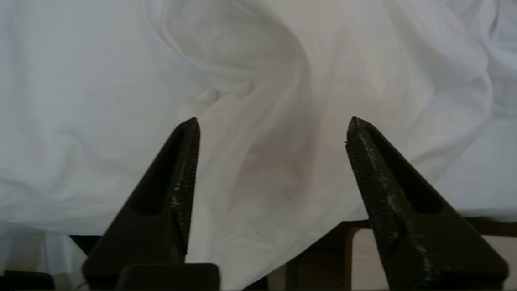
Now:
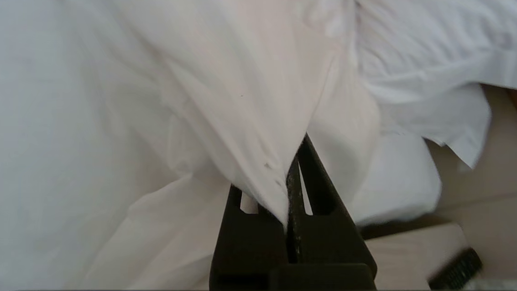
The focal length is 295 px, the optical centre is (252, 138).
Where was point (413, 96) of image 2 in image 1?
out of view
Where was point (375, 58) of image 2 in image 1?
out of view
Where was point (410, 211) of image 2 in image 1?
[510, 214]
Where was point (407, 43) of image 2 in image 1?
out of view
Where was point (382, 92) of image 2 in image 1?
[516, 63]
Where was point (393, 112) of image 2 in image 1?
out of view
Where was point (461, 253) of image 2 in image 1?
out of view
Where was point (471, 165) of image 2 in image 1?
out of view
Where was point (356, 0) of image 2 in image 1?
out of view
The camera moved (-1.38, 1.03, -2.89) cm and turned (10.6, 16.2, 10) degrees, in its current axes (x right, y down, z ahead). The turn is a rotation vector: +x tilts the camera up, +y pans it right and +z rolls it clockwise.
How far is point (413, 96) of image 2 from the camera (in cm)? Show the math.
Same point in image 1: out of view, so can't triangulate
Depth by eye ≈ 44.0 cm
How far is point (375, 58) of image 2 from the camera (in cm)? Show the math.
Same point in image 1: out of view, so can't triangulate
Depth by eye ≈ 43.0 cm
